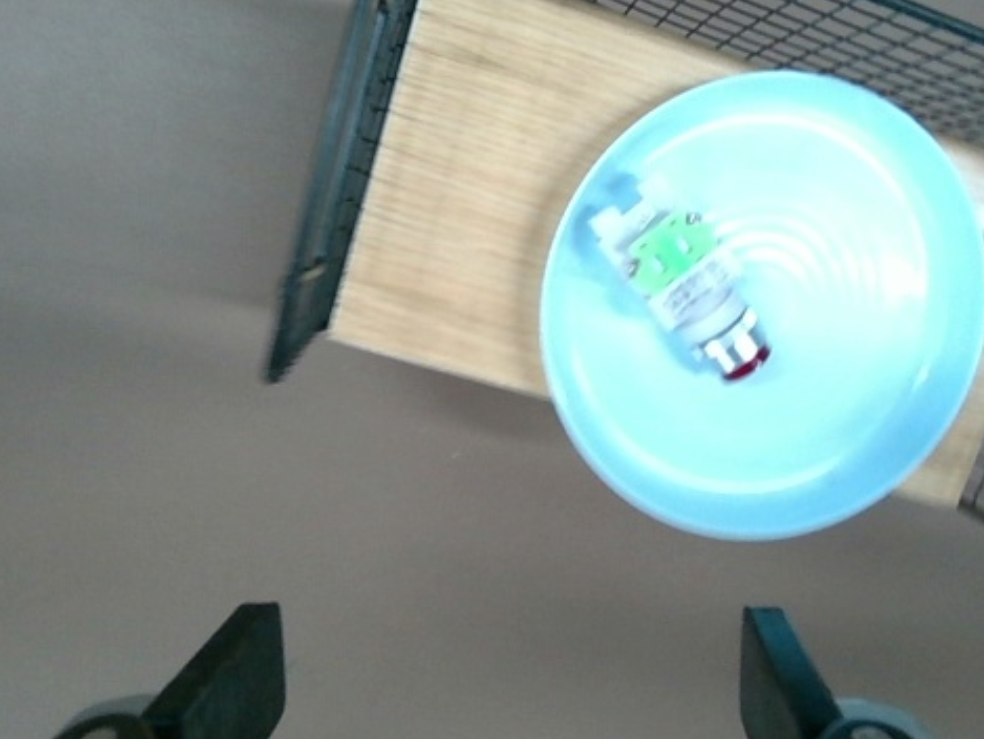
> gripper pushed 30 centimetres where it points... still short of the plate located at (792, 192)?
No.
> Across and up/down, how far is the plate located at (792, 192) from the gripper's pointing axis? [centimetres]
10.3 to the right, 11.0 up
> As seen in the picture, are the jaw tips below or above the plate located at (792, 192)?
Below.
